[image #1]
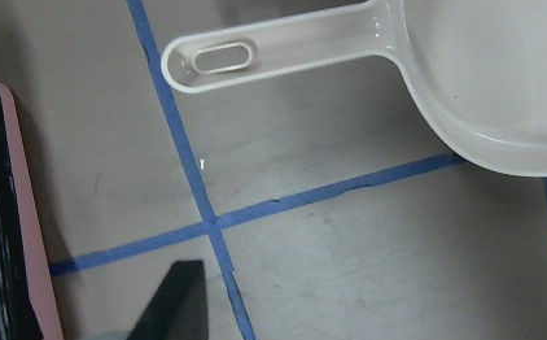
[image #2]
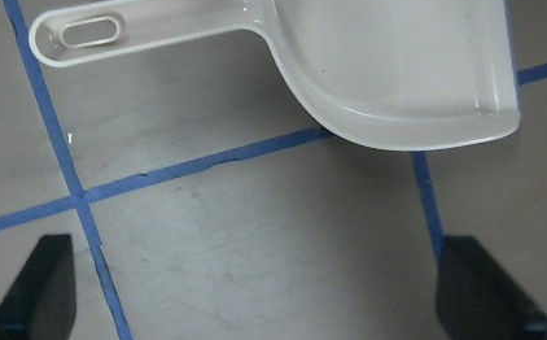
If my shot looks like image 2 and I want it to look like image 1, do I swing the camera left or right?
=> left
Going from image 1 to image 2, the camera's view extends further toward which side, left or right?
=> right
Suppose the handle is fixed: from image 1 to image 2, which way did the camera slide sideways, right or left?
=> right
